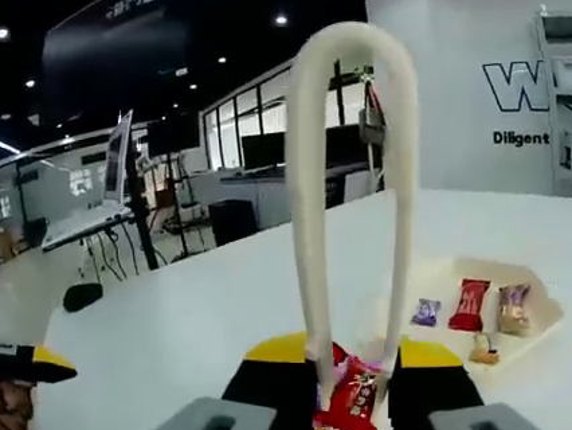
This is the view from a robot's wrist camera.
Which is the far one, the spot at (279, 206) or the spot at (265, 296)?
The spot at (279, 206) is the farther one.
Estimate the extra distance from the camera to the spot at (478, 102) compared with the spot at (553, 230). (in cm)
Looks like 146 cm.
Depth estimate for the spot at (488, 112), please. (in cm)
Around 180 cm.
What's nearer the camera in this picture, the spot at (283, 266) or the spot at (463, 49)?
That's the spot at (283, 266).
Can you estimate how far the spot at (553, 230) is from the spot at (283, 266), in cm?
Looks like 55 cm.
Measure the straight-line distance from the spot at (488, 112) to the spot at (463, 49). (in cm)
Around 62 cm.
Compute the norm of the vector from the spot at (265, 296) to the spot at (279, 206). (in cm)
It comes to 190 cm.
